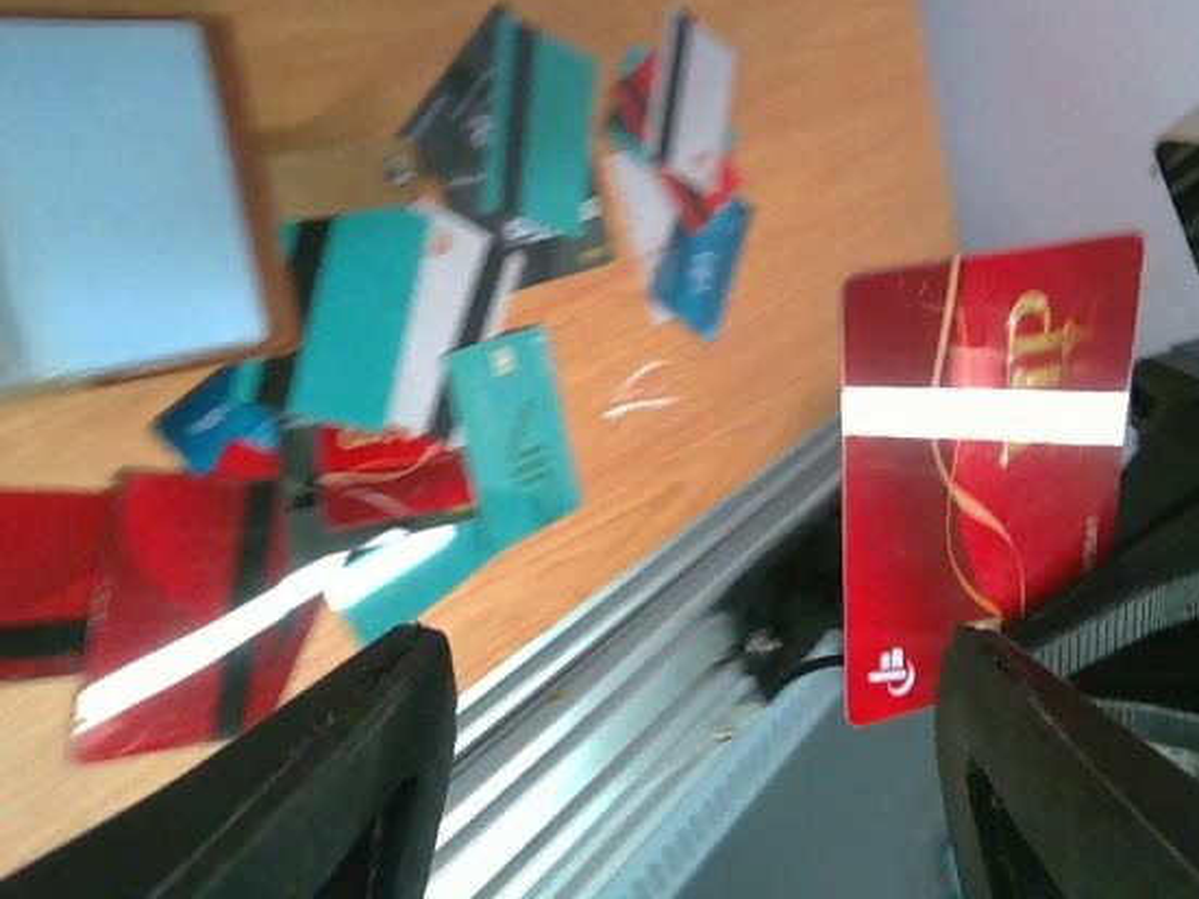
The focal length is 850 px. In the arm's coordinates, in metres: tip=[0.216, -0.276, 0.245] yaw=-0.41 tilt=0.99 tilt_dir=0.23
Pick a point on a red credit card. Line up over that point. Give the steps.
Red credit card: pixel (984, 364)
Going straight down, the gripper lands at: (81, 517)
Offset right in the image ≈ 0.059 m
Offset up in the image ≈ 0.039 m
Image right, in the arm's axes = (cos(yaw), sin(yaw)) = (cos(-0.41), sin(-0.41)) = (0.917, -0.399)
Image up, in the arm's axes = (-sin(yaw), cos(yaw)) = (0.399, 0.917)
Move = offset right × image right + offset up × image up = 0.059 × (0.917, -0.399) + 0.039 × (0.399, 0.917) = (0.070, 0.012) m
New position = tip + move = (0.216, -0.276) + (0.070, 0.012) = (0.286, -0.264) m
Length of the move = √(0.070² + 0.012²) = 0.071 m
Lined up before the move (within 0.02 m)? 0.071 ≥ 0.02, so no
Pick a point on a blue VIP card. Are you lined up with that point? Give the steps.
Blue VIP card: pixel (693, 279)
Going straight down, the gripper lands at: (81, 517)
Offset right in the image ≈ 0.261 m
Offset up in the image ≈ 0.106 m
Image right, in the arm's axes = (cos(yaw), sin(yaw)) = (cos(-0.41), sin(-0.41)) = (0.917, -0.399)
Image up, in the arm's axes = (-sin(yaw), cos(yaw)) = (0.399, 0.917)
Move = offset right × image right + offset up × image up = 0.261 × (0.917, -0.399) + 0.106 × (0.399, 0.917) = (0.282, -0.007) m
New position = tip + move = (0.216, -0.276) + (0.282, -0.007) = (0.498, -0.283) m
Length of the move = √(0.282² + (-0.007)²) = 0.282 m
Lined up (within 0.02 m)? 0.282 ≥ 0.02, so no
